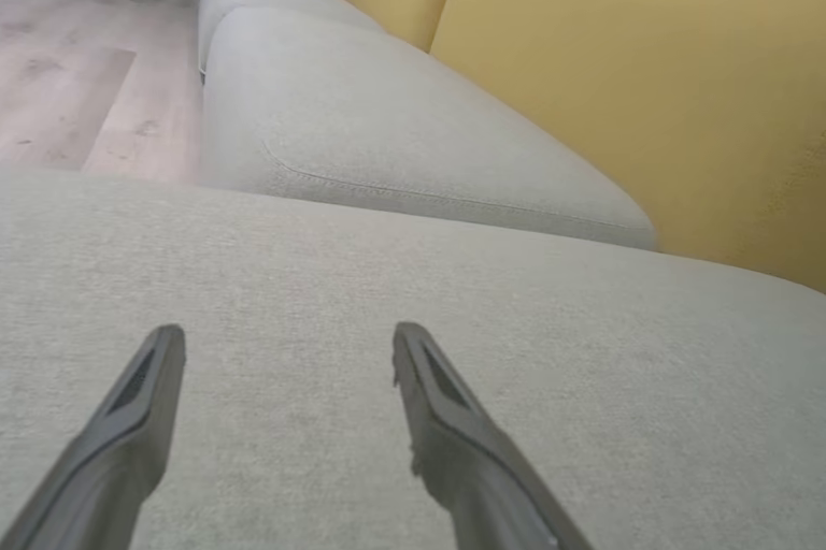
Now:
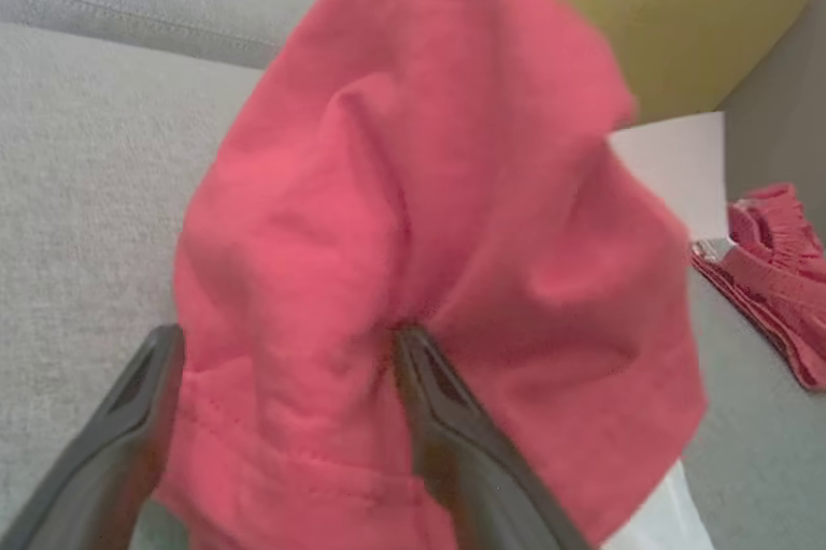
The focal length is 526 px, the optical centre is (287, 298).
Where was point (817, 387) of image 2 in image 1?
out of view
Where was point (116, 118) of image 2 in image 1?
[378, 262]
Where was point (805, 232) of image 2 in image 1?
out of view
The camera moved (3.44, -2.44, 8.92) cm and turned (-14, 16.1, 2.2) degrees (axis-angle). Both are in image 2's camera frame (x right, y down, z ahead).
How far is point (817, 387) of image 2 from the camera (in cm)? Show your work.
In image 1: out of view, so can't triangulate
Depth by eye ~ 30.3 cm
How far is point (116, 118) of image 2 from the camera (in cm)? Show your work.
In image 1: (378, 262)
Lens distortion: small
With the camera's turn undone = (378, 262) rotated by (14, -16.1, -2.2) degrees = (225, 127)
Shift in x = 225 - 116 = 109 px
Pixels from centre = 225 - 287 = -62 px
Depth = (focal length * move right - pixels from centre * move ahead) / shift = (526 * 3.44 - (-62) * 8.92) / 109 = (1809.44 - (-553.04)) / 109 = 2362.48 / 109 = 21.7 cm
